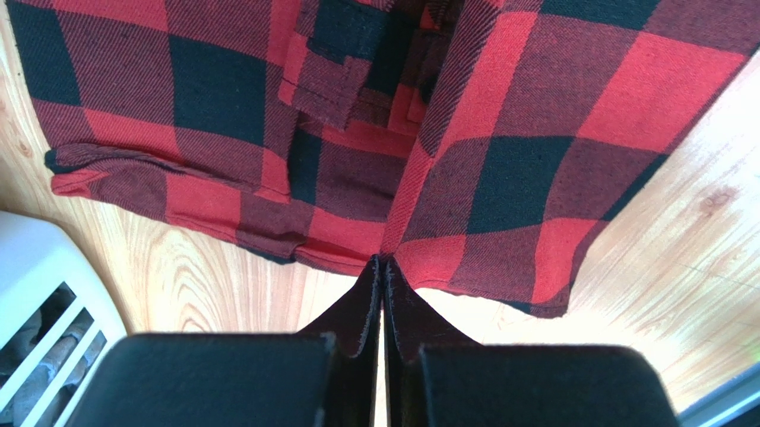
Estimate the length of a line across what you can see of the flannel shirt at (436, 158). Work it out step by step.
Real size ≈ 28.4 cm
Edge pixels: (46, 158), (665, 158)
Apparent size = 665 - 46 = 619 px
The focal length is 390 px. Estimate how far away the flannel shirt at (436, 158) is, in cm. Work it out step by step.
Depth = focal length × real size / apparent size = 390 × 28.4 / 619 = 17.9 cm
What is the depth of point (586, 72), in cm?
14.3
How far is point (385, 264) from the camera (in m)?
0.134
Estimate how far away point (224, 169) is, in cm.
18.4
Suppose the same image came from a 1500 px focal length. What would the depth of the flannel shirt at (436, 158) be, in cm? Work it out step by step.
Depth = focal length × real size / apparent size = 1500 × 28.4 / 619 = 68.8 cm
